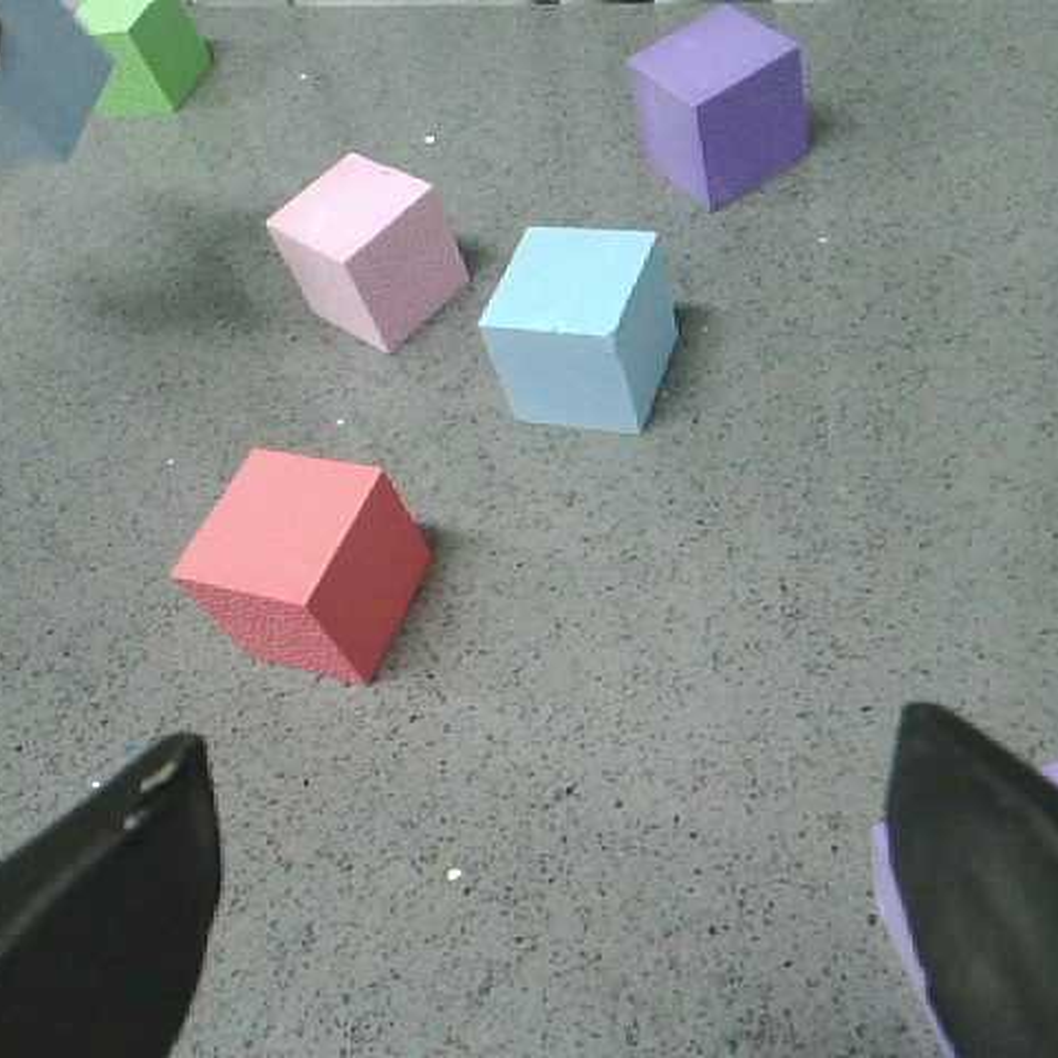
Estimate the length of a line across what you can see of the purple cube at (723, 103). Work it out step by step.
Actual span ≈ 8.6 cm
Edge pixels: (646, 149), (801, 59)
Span in pixels = √((801 − 646)² + (149 − 59)²) = 179 px
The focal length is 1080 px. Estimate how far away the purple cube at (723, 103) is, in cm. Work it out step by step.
Depth = focal length × actual span ÷ span in pixels = 1080 × 8.6 ÷ 179 = 51.9 cm
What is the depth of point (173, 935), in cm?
10.0
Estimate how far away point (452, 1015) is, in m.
0.339
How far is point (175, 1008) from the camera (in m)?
0.101
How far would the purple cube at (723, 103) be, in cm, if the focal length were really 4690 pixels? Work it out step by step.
Depth = focal length × actual span ÷ span in pixels = 4690 × 8.6 ÷ 179 = 225.3 cm
